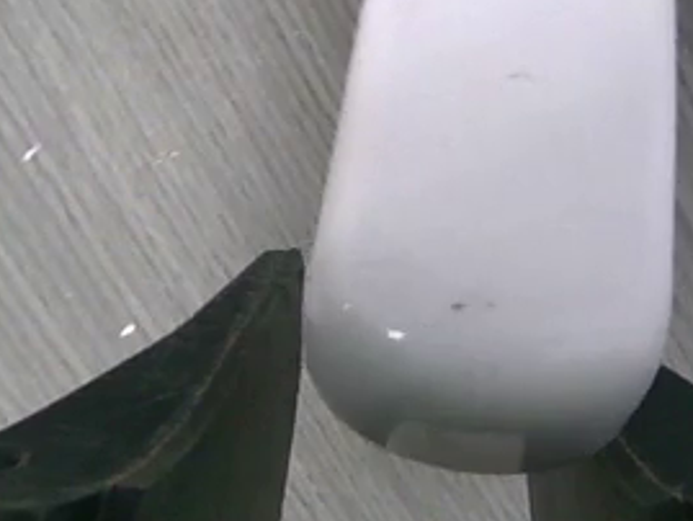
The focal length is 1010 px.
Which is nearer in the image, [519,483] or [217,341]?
[217,341]

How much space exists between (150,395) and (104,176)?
85 mm

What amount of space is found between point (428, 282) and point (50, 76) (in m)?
0.105

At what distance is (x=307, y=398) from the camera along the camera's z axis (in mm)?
182

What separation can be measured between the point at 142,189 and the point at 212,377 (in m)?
0.080

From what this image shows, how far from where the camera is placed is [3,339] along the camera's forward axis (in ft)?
0.601

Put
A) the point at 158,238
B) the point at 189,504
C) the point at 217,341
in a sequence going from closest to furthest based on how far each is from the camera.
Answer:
the point at 189,504 → the point at 217,341 → the point at 158,238

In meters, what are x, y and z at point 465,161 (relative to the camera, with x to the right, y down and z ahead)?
(0.010, -0.009, 0.087)

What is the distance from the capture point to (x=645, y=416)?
0.088m

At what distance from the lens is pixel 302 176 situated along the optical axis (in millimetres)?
169

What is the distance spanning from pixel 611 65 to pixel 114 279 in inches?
4.38

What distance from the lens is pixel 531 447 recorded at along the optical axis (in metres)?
0.085

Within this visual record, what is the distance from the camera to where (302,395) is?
18.2 cm

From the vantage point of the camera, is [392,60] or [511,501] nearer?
[392,60]

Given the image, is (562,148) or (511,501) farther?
(511,501)

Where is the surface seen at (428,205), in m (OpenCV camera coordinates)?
(0.007, -0.005, 0.086)

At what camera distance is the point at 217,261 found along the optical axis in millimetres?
175

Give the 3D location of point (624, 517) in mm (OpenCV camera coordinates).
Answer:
(20, 18, 71)

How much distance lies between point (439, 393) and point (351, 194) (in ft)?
0.061

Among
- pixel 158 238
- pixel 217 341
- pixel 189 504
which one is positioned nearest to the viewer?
pixel 189 504

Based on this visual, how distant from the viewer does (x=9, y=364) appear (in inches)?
7.27

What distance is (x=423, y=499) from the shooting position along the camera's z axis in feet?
0.612
